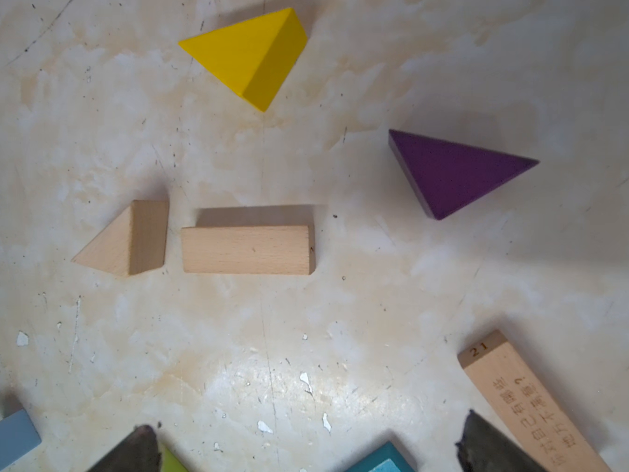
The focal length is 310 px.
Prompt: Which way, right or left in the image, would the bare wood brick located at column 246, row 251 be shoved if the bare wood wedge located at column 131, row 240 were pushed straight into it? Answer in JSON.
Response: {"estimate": "right"}

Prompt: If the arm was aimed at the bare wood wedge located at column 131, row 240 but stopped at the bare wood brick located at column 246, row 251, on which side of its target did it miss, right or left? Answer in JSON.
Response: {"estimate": "right"}

